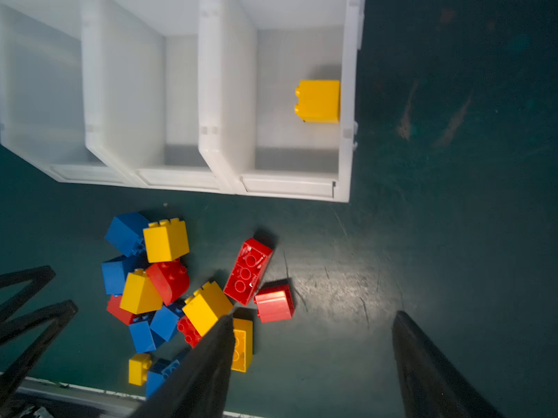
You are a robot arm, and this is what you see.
Which of the small red lego near 254,257 or the small yellow lego near 165,237 would come nearer the other if slid leftward in the camera's view?
the small red lego
Viewed from the camera, which direction does the small red lego near 254,257 move if it trades places with the small yellow lego near 165,237: left or right?
left
If the camera had to face the blue lego near 123,235 squarely, which way would it rotate, right or left?
left
